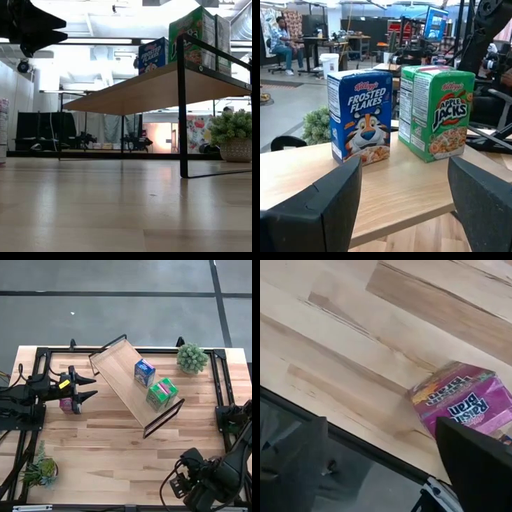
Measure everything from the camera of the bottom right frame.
The left-right offset of the black frame rail located at (274, 396) with respect to the end effector is 14.0 cm left.
The forward offset of the black frame rail located at (274, 396) from the gripper's fingertips along the gripper's axis is 20.9 cm.
